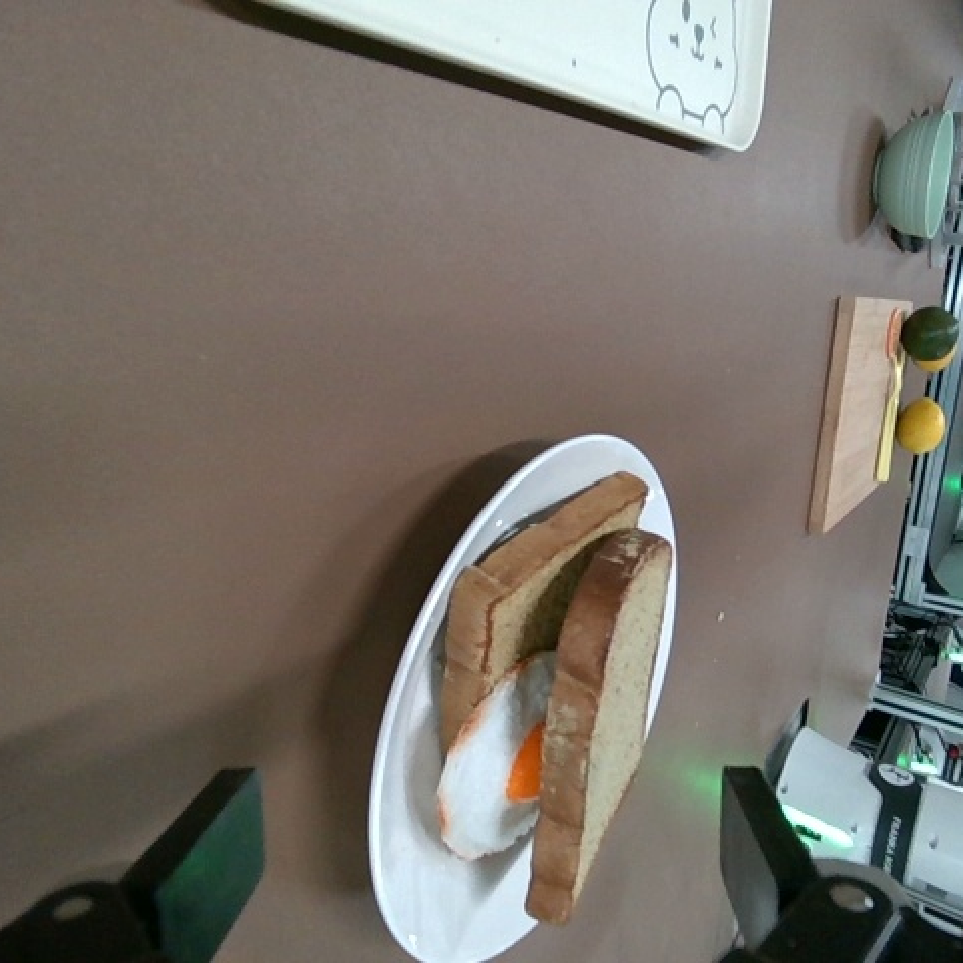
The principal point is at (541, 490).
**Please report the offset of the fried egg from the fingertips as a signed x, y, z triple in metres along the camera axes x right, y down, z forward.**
(-0.010, 0.052, 0.131)

